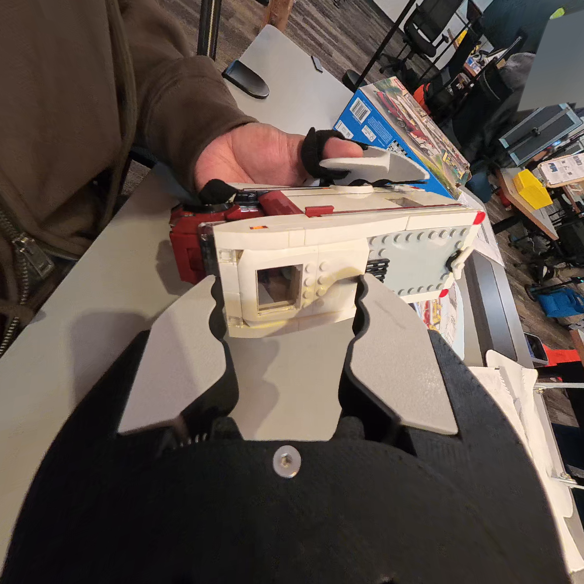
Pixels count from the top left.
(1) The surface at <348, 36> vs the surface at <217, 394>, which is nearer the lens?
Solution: the surface at <217, 394>
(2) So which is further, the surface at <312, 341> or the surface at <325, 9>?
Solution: the surface at <325, 9>
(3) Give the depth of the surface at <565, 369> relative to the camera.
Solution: 1.3 m
